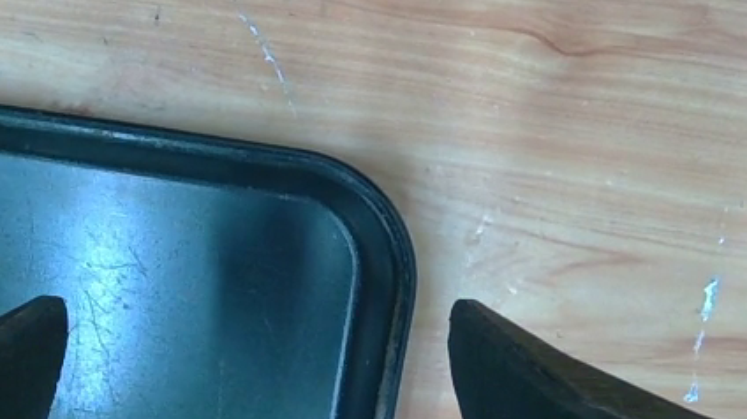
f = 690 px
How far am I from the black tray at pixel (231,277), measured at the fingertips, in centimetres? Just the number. 7.5
